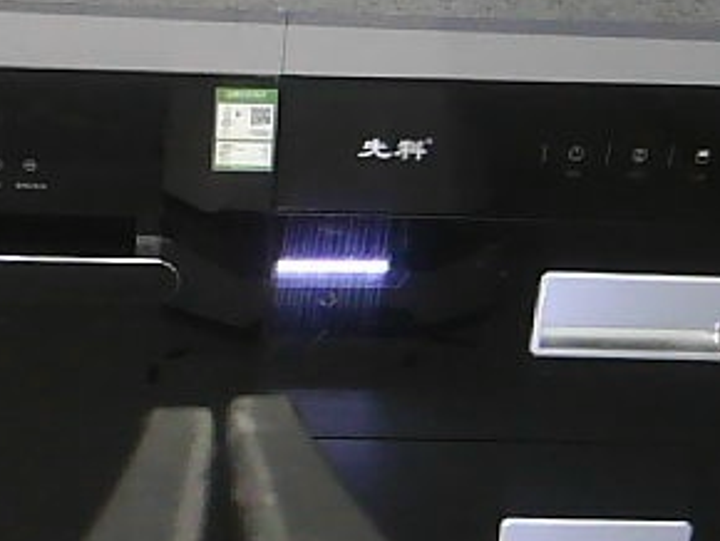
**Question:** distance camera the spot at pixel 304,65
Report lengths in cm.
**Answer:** 87.5 cm, roughly.

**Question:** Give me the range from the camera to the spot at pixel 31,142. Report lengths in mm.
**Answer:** Maybe 875 mm.

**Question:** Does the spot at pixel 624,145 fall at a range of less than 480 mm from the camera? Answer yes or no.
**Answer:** No

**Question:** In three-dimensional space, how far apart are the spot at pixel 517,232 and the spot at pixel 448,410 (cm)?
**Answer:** It comes to 16.6 cm.

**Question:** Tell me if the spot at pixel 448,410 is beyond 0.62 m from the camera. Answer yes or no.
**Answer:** Yes

